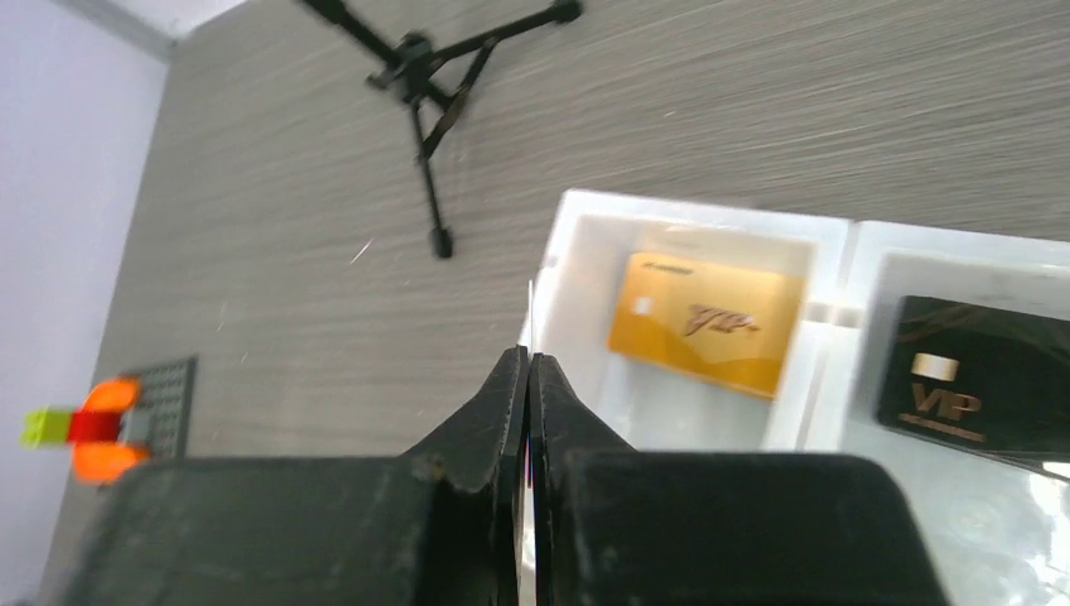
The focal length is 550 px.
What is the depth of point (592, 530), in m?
0.032
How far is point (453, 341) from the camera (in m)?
0.367
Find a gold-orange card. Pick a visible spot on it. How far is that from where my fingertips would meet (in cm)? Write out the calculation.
Where the fingertips would meet: at (526, 367), depth ≈ 14.9 cm
Gold-orange card: at (703, 321), depth ≈ 25.8 cm
Ahead = object depth - fingertip depth = 25.8 - 14.9 = 10.9 cm
Right of the fingertips ≈ 8.1 cm
Down from the fingertips ≈ -0.9 cm
Total distance = sqrt(ahead^2 + right^2 + down^2) = sqrt(10.9^2 + 8.1^2 + (-0.9)^2) = 13.6 cm
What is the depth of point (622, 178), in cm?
32.9
